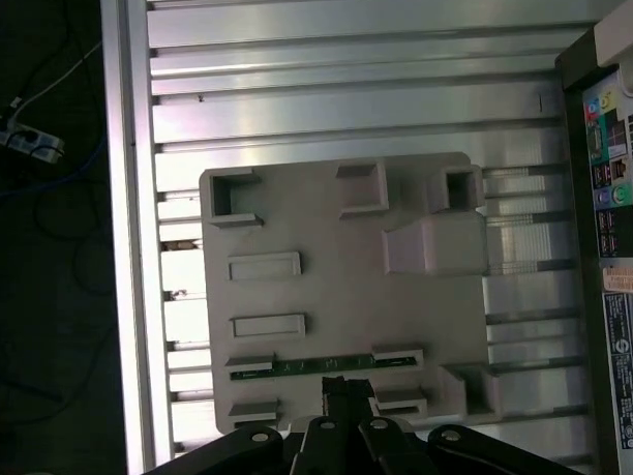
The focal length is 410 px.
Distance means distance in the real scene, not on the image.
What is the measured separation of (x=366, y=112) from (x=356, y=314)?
163 millimetres

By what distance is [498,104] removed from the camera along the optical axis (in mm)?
337

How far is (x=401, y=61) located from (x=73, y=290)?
1.122 meters

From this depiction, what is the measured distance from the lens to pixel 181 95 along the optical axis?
0.336m

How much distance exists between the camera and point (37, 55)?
116.3 centimetres

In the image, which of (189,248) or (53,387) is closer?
(189,248)

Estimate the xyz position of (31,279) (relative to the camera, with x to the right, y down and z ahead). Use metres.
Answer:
(-0.789, 0.118, 1.128)

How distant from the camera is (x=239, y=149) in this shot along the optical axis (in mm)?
333

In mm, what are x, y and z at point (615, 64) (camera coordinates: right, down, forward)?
(208, -120, 280)

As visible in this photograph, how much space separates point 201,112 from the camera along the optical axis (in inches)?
13.16

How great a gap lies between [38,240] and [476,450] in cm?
131.4

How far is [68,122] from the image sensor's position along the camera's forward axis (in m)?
1.153

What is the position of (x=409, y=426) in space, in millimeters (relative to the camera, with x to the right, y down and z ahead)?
(26, 54, 115)

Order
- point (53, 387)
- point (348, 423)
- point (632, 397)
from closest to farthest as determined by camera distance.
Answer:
point (348, 423) → point (632, 397) → point (53, 387)

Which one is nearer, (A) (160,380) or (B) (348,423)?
(B) (348,423)

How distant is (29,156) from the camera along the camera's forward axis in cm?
114.4

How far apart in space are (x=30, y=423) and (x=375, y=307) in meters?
1.235

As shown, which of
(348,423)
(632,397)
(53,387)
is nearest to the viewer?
(348,423)

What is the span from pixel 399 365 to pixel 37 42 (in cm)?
138.0

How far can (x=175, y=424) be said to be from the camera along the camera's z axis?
322 mm

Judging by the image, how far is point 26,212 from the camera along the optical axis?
113.5 cm

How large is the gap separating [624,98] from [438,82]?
0.431 feet

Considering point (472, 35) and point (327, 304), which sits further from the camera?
point (472, 35)
